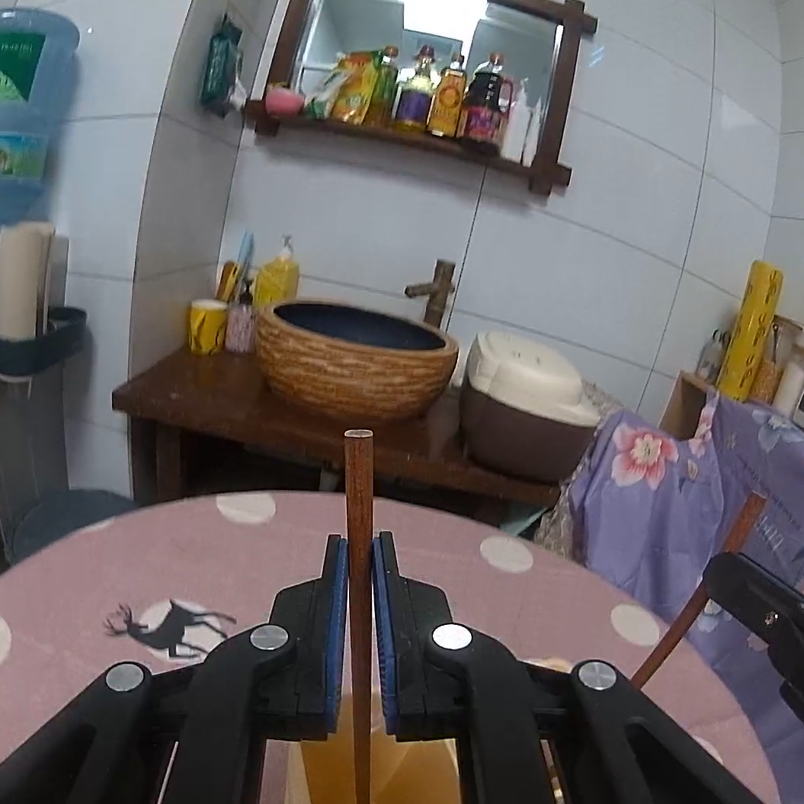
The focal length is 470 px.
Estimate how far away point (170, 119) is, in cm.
63.3
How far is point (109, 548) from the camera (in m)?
0.41
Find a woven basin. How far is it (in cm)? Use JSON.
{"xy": [354, 363], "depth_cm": 71.6}
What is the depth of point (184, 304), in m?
0.96
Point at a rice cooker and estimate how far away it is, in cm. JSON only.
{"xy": [526, 405], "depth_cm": 65.9}
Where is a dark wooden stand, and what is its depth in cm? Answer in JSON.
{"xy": [222, 396], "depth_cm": 79.8}
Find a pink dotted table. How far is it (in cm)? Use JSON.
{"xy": [92, 603], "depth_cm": 34.1}
